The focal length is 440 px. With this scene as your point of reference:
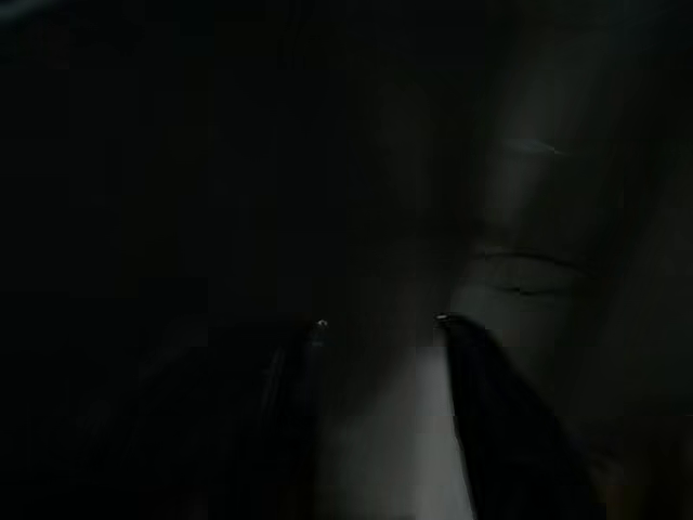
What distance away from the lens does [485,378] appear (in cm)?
8.0

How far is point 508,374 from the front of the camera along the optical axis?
0.081 metres

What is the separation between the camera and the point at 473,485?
0.073 m

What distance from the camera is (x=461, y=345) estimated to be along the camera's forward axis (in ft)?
0.295
